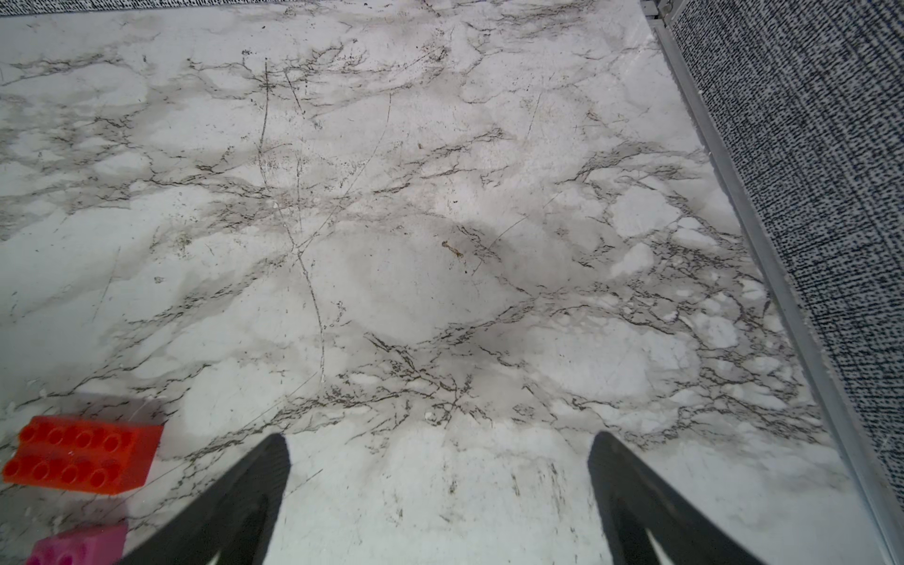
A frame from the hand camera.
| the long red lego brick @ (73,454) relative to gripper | left 20.9 cm / down 7.7 cm / forward 5.3 cm |
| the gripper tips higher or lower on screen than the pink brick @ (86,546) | higher |
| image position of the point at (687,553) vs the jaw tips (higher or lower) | lower |
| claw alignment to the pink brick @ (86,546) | left 18.6 cm / down 10.5 cm |
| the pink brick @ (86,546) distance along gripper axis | 2.4 cm |
